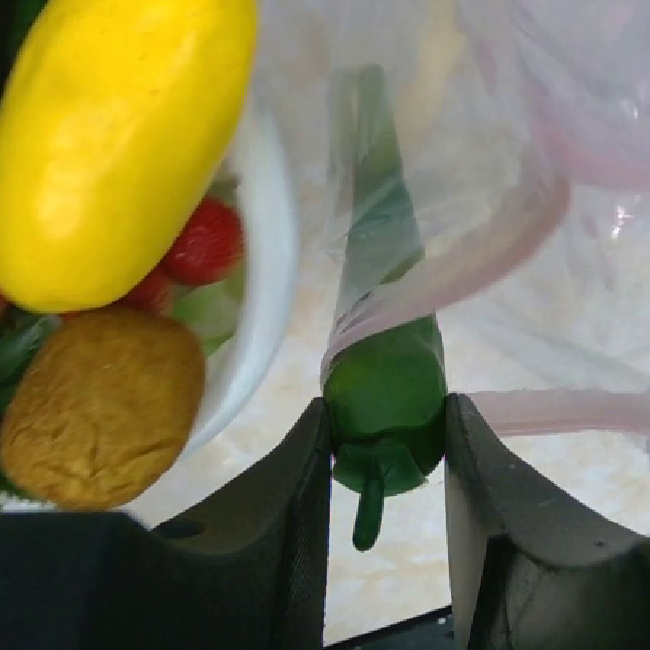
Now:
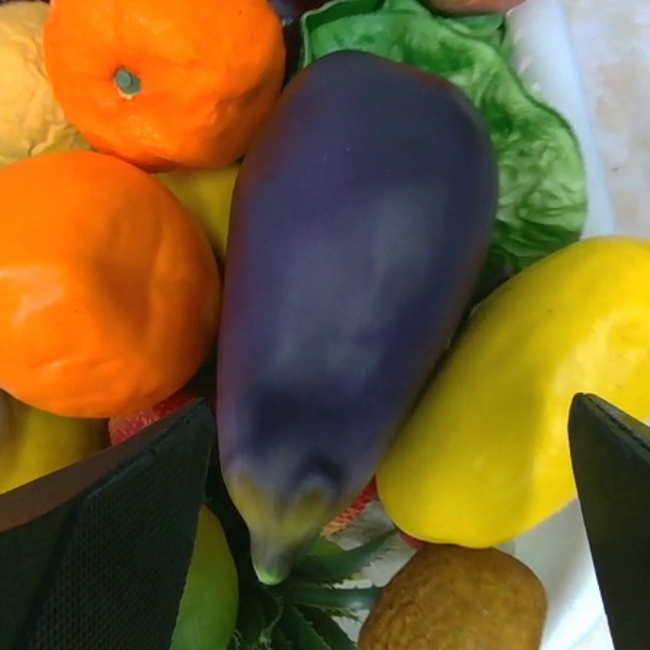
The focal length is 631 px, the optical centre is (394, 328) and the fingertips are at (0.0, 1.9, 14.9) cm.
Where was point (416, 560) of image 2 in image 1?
[50, 336]
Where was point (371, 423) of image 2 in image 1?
out of view
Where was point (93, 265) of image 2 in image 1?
out of view
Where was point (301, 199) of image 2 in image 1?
out of view
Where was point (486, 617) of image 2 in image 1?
[111, 370]
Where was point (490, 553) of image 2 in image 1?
[120, 313]
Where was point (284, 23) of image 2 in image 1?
out of view
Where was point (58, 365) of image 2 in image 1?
out of view
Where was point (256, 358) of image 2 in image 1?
out of view
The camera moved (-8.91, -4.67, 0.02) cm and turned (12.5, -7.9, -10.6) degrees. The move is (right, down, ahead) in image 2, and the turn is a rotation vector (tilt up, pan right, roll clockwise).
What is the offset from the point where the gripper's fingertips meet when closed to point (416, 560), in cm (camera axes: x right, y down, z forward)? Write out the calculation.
Same point in image 1: (50, 336)
Lens distortion: small
With the camera's turn undone = (50, 336) rotated by (-12.5, 7.9, 10.6) degrees = (143, 417)
Disparity in x = 143 − 416 = -273 px
Pixels from centre = 143 − 394 = -251 px
Depth = (focal length × move right − pixels from centre × move ahead) ÷ disparity = (631 × (-8.91) − (-251) × 0.02) ÷ (-273) = (-5622.21 − (-5.02)) ÷ (-273) = -5617.19 ÷ (-273) = 20.6 cm
Right of the camera = (x − centre x) × depth ÷ focal length = (416 − 394) × 20.6 ÷ 631 = 0.7 cm
Down from the camera = (y − centre y) × depth ÷ focal length = (560 − 328) × 20.6 ÷ 631 = 7.6 cm
Offset = (right, down, depth) − fingertips = (0.7, 7.6, 20.6) − (0.0, 1.9, 14.9) = (0.7, 5.7, 5.7) cm
Would the fingertips close on that exact spot? no
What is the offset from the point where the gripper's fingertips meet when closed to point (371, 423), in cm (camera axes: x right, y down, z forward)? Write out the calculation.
Same point in image 1: out of view, so can't triangulate
Depth by eye ≈ 16.6 cm
Right of the camera = (x − centre x) × depth ÷ focal length = (371 − 394) × 16.6 ÷ 631 = -0.6 cm
Down from the camera = (y − centre y) × depth ÷ focal length = (423 − 328) × 16.6 ÷ 631 = 2.5 cm
Offset = (right, down, depth) − fingertips = (-0.6, 2.5, 16.6) − (0.0, 1.9, 14.9) = (-0.6, 0.6, 1.7) cm
Would the fingertips close on that exact spot? maybe
